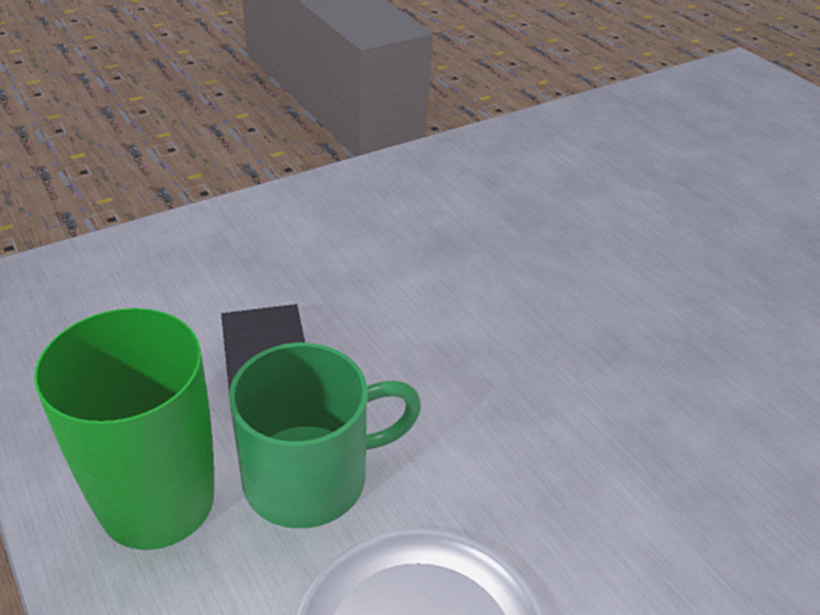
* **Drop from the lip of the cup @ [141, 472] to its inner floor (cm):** 11.6
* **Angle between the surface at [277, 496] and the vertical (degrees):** 0
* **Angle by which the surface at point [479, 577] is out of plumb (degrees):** 76
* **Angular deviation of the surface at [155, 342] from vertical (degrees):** 1
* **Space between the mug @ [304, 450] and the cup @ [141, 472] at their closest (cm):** 1.1
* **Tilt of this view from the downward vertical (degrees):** 48
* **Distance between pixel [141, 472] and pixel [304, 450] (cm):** 8.4
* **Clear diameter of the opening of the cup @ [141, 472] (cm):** 7.9
